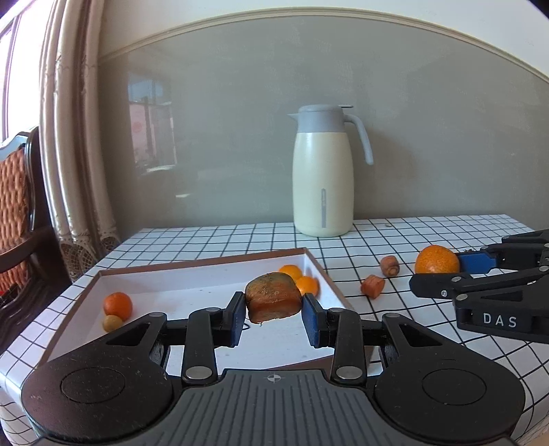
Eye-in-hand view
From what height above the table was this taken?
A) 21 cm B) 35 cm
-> A
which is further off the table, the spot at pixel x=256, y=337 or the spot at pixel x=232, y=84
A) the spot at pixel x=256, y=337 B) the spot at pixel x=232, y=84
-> B
